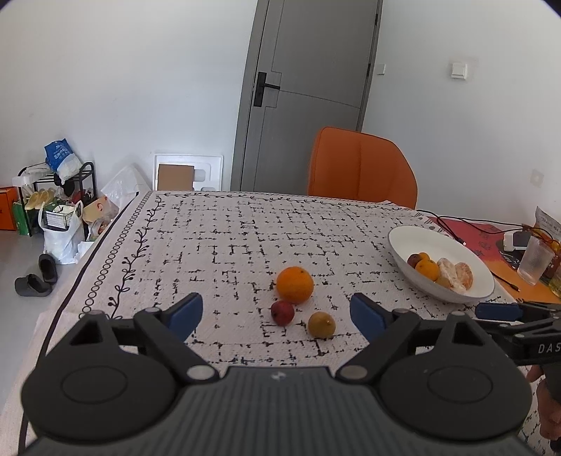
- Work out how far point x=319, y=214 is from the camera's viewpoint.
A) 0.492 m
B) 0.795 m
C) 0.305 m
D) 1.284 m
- A) 0.492 m
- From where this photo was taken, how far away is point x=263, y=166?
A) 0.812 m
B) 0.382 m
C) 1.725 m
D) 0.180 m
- C) 1.725 m
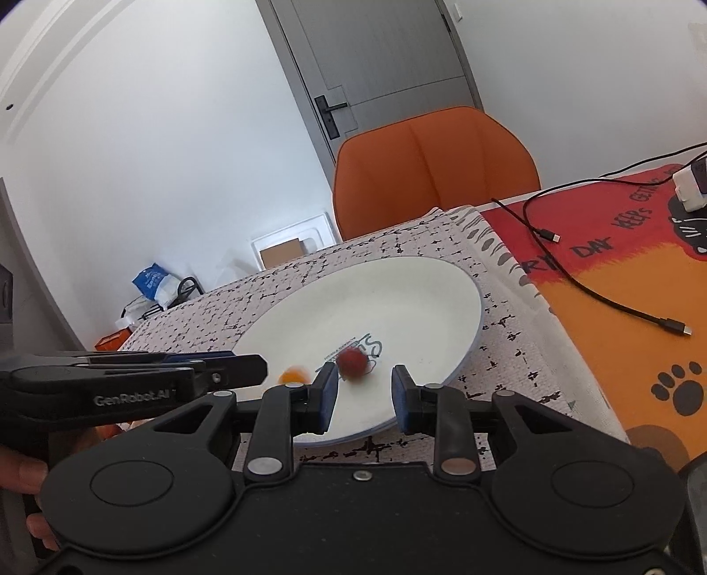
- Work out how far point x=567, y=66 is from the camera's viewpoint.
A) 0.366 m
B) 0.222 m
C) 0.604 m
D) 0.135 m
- C) 0.604 m
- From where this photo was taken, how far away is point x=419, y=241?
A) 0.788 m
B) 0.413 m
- B) 0.413 m
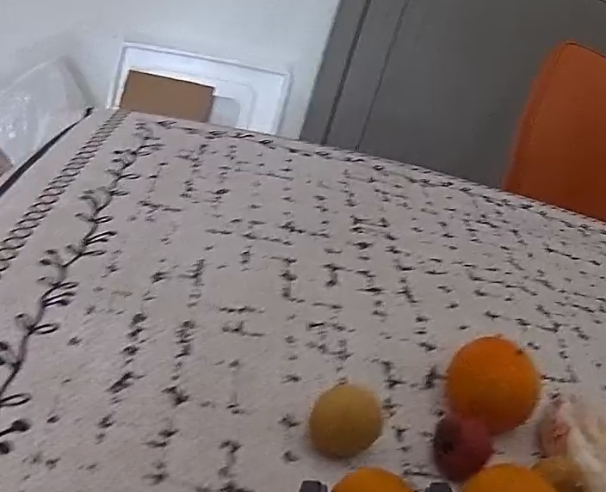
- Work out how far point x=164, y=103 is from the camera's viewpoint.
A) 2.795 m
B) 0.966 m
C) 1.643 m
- C) 1.643 m
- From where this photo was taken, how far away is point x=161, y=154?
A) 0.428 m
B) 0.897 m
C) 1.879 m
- A) 0.428 m
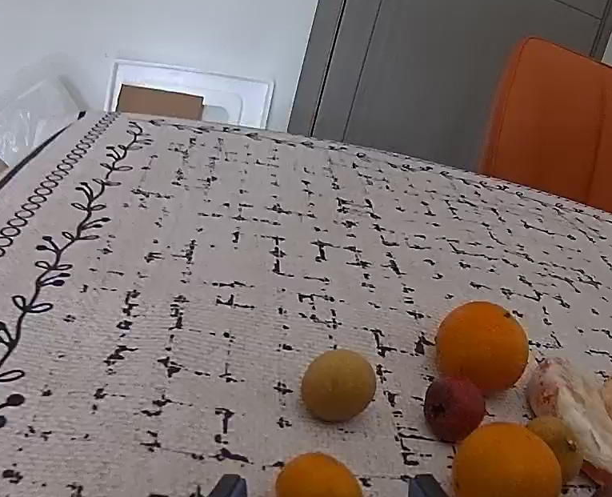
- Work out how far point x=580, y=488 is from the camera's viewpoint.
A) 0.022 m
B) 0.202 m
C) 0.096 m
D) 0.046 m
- B) 0.202 m
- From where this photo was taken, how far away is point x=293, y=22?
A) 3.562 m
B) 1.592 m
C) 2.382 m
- B) 1.592 m
